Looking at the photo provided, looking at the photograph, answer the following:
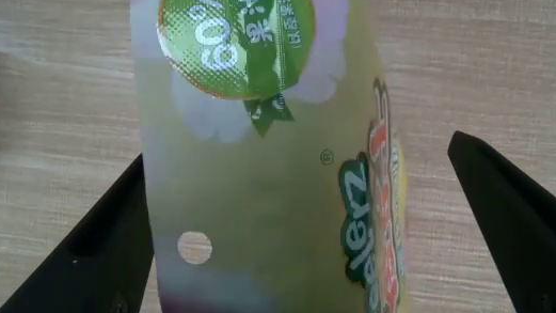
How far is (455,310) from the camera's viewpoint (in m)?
0.251

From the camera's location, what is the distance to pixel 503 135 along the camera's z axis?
0.799 ft

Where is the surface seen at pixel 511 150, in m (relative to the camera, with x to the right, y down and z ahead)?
(0.166, -0.005, 0.243)

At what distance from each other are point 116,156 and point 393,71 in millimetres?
217

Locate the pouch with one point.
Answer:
(264, 186)

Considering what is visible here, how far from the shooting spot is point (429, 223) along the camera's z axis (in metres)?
0.251

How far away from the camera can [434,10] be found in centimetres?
24.6

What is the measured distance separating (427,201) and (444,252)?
4.0cm

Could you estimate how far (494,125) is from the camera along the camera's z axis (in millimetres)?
244

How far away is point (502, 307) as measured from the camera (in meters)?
0.246

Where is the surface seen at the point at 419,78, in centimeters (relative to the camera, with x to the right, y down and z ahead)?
(10.2, -5.6, 24.9)

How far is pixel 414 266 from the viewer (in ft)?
0.830

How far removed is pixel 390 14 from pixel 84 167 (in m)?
0.257

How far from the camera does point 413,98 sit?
250 millimetres

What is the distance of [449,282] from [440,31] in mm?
182
